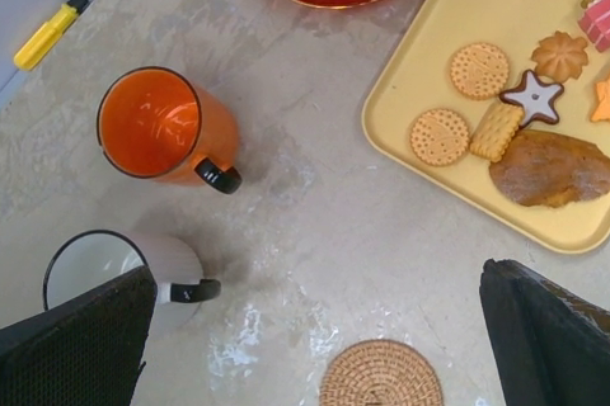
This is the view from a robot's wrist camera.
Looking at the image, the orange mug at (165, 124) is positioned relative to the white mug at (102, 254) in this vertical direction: up.
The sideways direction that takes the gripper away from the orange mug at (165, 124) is right.
